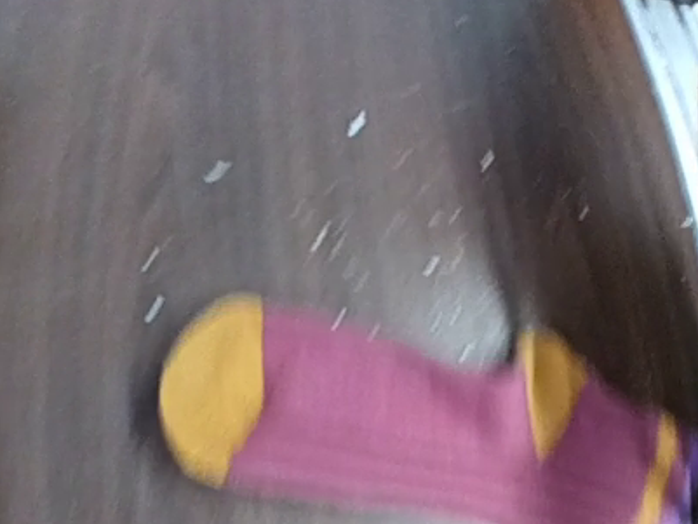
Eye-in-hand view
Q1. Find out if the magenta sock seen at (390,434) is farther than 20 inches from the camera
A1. No.

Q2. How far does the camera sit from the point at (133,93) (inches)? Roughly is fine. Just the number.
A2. 10

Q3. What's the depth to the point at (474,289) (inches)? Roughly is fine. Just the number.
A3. 10

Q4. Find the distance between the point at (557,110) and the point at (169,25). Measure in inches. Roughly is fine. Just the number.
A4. 8

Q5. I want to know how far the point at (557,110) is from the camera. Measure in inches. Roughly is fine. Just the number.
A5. 12

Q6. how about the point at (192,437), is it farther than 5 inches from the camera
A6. Yes.

